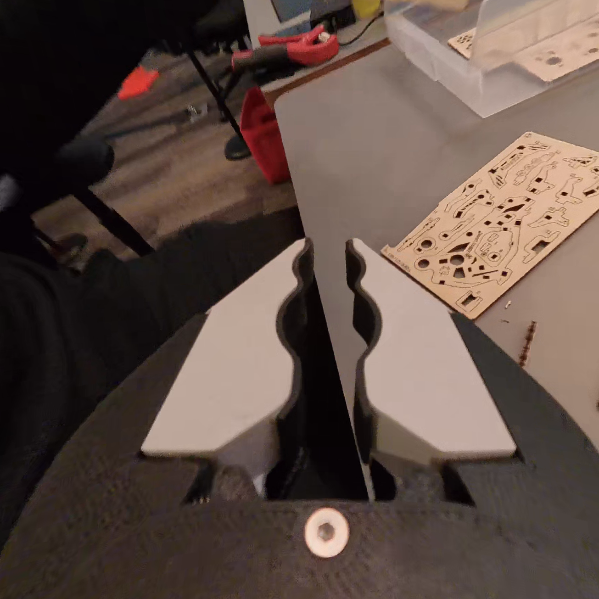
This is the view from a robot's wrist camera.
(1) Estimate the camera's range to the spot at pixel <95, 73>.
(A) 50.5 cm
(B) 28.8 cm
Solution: B
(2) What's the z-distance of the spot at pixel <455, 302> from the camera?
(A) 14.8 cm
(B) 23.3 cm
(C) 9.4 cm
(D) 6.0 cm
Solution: B
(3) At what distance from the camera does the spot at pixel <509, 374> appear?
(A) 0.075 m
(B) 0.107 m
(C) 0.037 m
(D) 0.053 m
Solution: A
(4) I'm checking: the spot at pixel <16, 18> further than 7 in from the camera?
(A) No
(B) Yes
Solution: B
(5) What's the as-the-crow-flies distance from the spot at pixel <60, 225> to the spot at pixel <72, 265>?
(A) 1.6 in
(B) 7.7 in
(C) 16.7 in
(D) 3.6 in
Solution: C
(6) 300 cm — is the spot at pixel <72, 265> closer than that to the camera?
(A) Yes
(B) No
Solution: A
